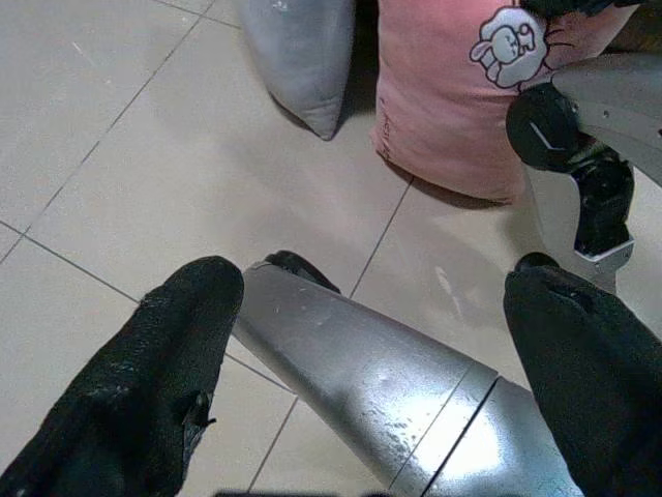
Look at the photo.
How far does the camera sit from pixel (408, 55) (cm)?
49.7 cm
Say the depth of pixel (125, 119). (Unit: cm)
79.7 cm
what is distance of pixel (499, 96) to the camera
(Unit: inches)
17.8 in
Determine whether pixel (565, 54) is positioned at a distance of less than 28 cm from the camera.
no
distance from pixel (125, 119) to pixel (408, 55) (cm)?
57.0 cm
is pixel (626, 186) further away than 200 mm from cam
yes
